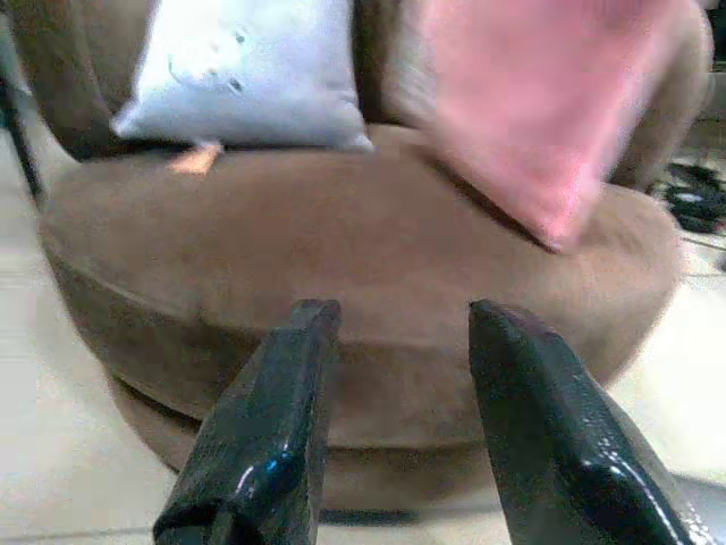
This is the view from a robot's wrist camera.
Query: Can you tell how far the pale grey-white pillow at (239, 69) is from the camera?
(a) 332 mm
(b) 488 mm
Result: b
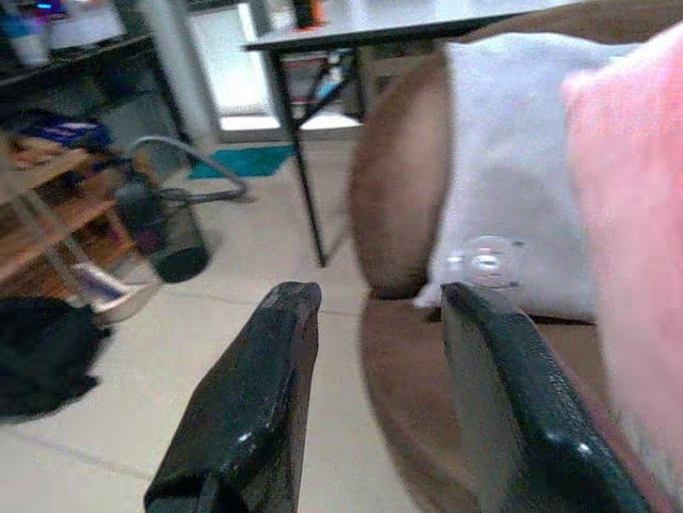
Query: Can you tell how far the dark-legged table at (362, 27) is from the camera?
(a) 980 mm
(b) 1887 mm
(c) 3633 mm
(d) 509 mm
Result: a
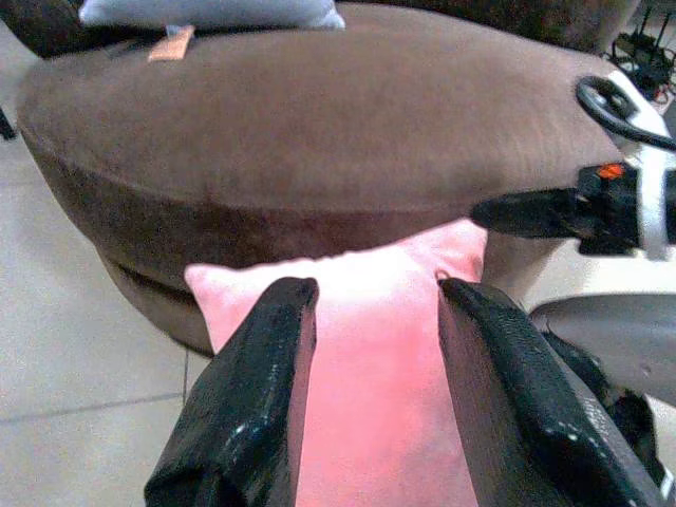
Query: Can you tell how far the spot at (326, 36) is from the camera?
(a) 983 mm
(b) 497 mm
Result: b
